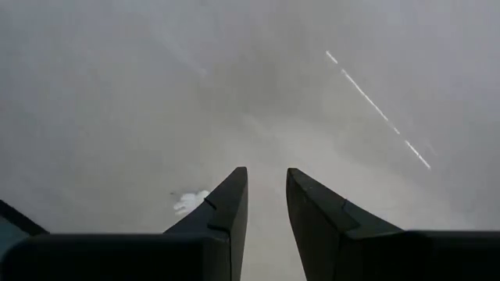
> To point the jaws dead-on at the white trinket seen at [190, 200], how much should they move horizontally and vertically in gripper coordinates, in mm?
Go 64 millimetres left and 80 millimetres down.
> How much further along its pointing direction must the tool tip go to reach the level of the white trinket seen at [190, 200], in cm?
Something like 10.4 centimetres.
